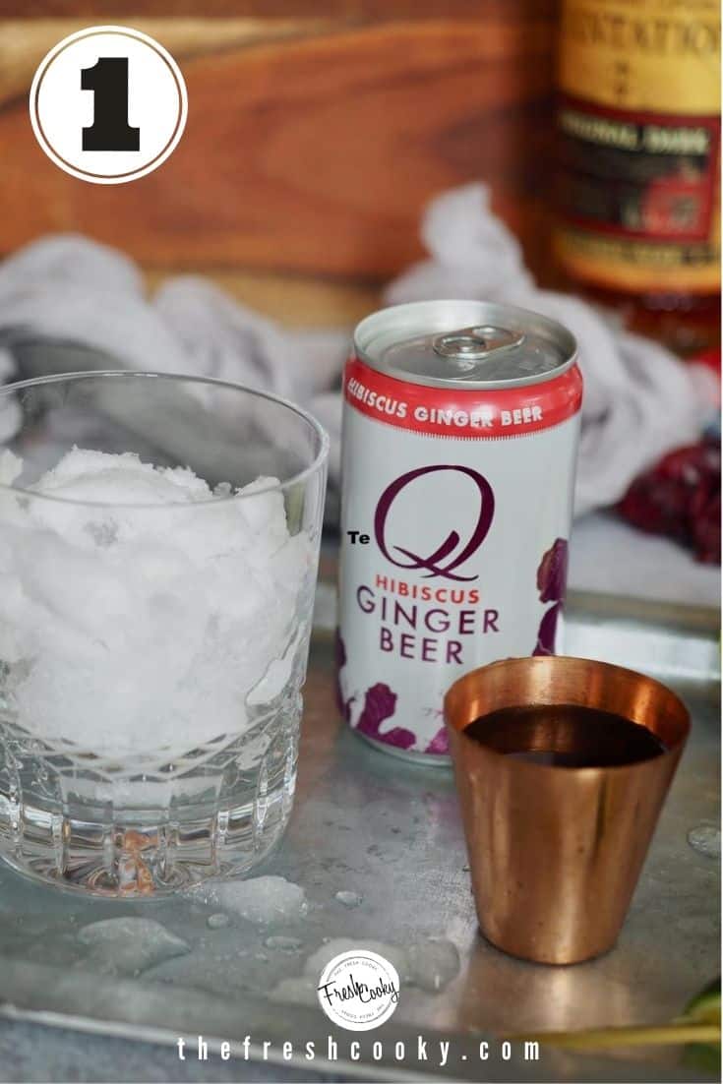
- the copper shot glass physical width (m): 0.043
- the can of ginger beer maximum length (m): 0.109
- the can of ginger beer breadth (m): 0.054
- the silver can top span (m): 0.054
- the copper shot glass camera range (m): 0.507
